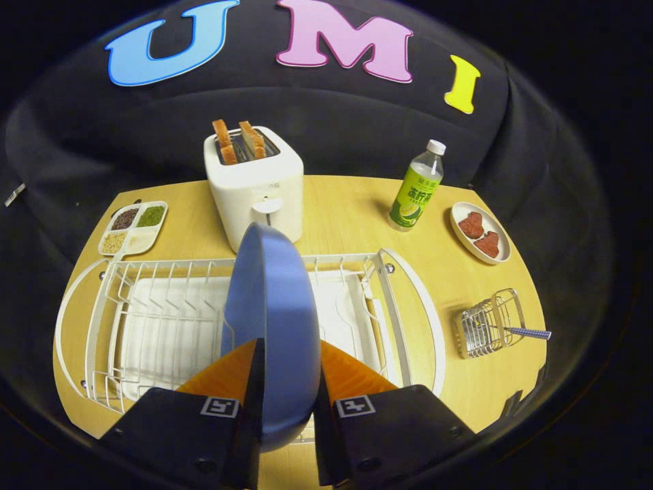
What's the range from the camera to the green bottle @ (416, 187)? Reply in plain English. From the lens, the green bottle @ (416, 187) is about 36.0 centimetres away.
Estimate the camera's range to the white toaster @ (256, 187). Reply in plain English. The z-distance from the camera to the white toaster @ (256, 187) is 24.3 centimetres.
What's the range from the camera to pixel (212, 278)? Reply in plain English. The range from the camera to pixel (212, 278) is 29.1 centimetres.
